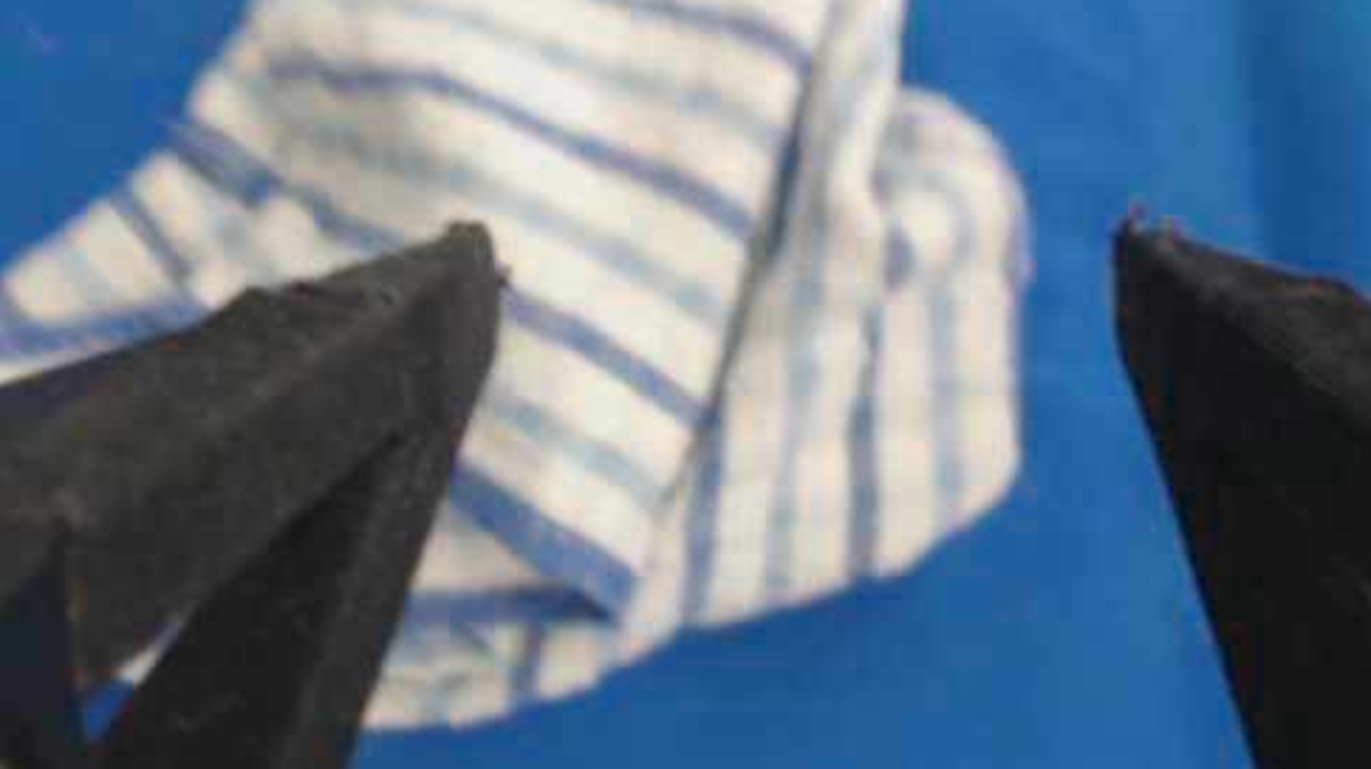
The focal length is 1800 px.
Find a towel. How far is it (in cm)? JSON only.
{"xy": [617, 188], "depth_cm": 30.6}
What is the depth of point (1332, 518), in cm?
11.1
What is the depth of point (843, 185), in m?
0.304
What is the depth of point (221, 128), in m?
0.321
